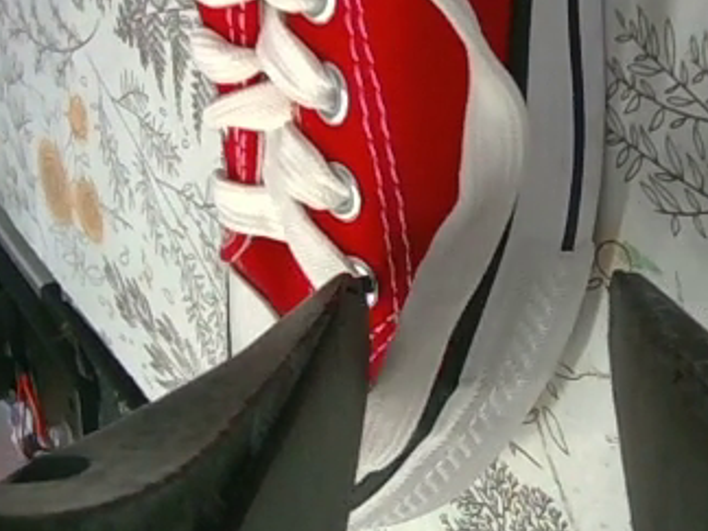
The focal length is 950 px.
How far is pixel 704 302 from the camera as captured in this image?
156mm

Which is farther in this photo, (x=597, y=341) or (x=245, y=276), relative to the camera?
(x=245, y=276)

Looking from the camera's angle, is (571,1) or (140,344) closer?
(571,1)

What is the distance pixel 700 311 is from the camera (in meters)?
0.16

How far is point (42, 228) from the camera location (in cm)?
47.1

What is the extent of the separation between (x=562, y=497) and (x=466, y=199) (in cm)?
8.7

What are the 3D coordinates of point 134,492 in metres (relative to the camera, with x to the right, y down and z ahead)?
(-0.014, 0.015, 0.068)

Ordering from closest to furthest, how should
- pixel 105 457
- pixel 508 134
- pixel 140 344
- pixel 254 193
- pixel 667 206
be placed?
pixel 105 457 < pixel 508 134 < pixel 667 206 < pixel 254 193 < pixel 140 344

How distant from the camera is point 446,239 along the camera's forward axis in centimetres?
14.6

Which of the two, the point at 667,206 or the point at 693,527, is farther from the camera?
the point at 667,206

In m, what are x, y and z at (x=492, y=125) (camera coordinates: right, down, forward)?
(0.020, -0.020, 0.135)

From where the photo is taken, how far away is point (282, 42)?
14.7 centimetres

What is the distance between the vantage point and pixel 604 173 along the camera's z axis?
167mm

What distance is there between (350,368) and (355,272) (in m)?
0.03

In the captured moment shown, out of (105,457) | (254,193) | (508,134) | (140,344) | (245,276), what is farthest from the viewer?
(140,344)

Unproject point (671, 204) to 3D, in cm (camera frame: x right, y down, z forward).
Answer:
(5.4, -1.0, 15.6)

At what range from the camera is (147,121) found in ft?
1.10

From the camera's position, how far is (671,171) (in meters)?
0.15

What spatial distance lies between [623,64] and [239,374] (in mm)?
90

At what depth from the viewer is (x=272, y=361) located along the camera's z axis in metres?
0.11

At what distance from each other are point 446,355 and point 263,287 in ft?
0.16

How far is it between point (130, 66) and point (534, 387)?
0.21m

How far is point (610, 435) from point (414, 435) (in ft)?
0.14
